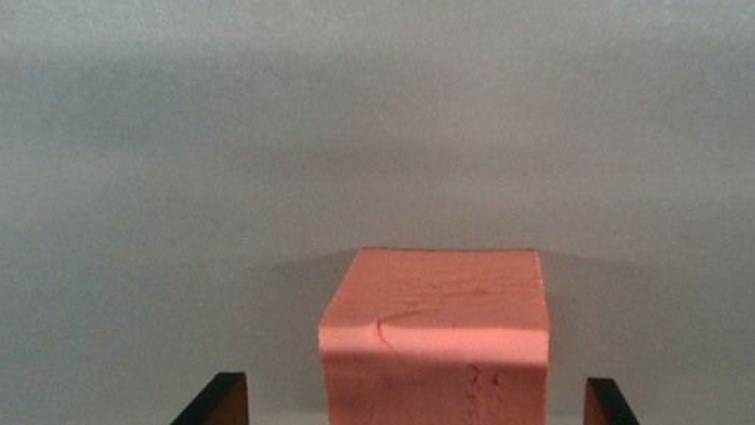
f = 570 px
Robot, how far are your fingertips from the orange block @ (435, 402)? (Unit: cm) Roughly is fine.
2 cm

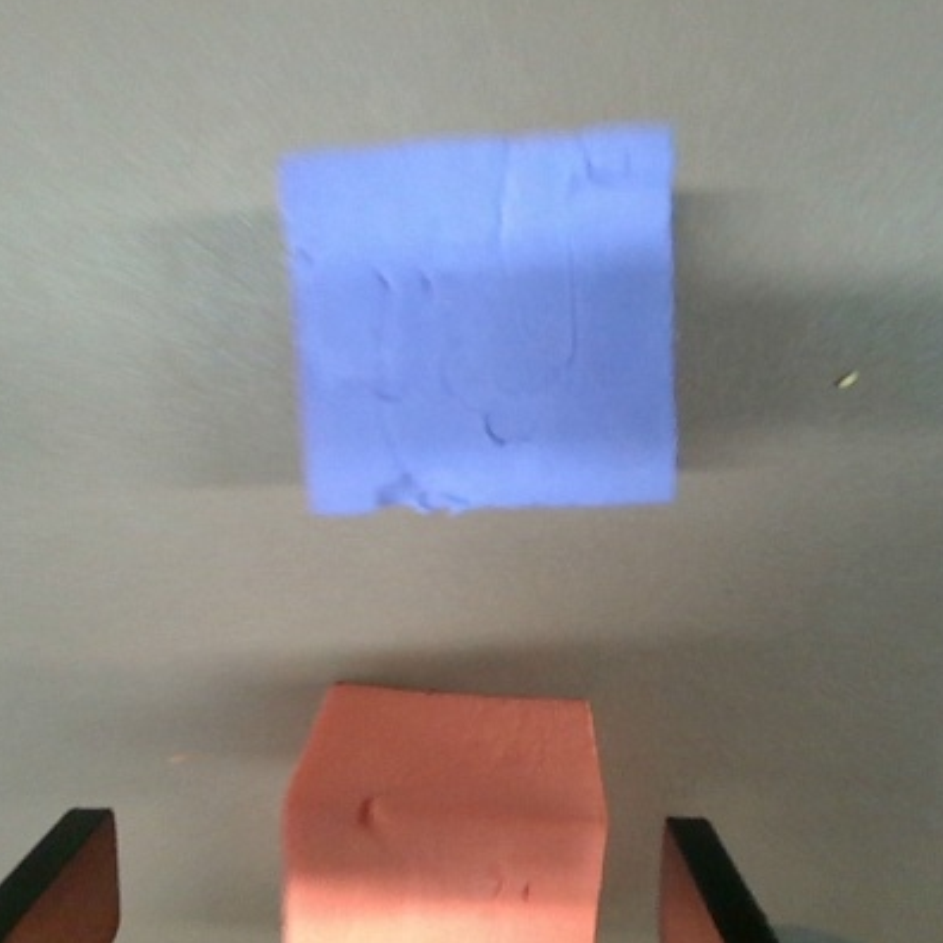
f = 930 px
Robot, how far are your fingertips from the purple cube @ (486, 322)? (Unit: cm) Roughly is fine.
10 cm

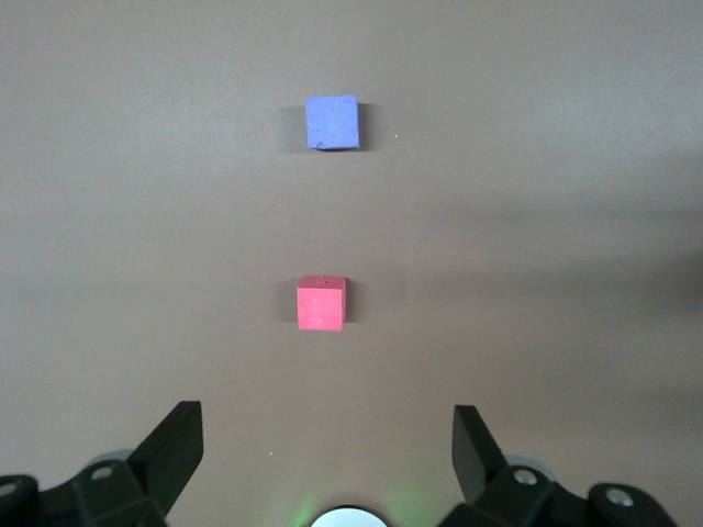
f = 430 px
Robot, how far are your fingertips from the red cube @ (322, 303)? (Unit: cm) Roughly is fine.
41 cm

